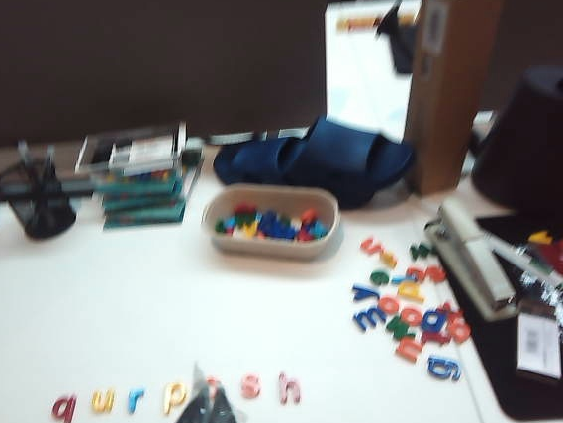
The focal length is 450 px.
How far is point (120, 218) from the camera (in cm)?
72.1
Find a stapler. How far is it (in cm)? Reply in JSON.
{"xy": [456, 236], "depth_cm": 55.4}
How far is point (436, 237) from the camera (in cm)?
60.5
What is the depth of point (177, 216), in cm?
70.5
